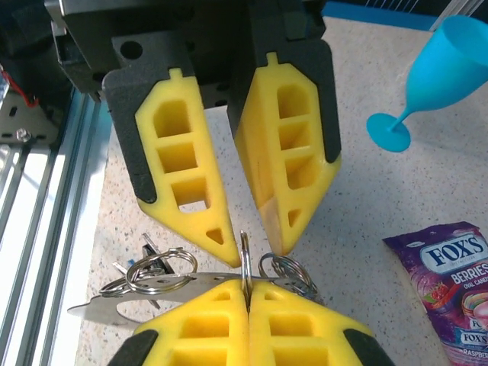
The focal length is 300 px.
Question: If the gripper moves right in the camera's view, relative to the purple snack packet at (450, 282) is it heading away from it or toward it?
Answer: toward it

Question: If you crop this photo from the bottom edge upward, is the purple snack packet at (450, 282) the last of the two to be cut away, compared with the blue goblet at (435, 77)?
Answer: no

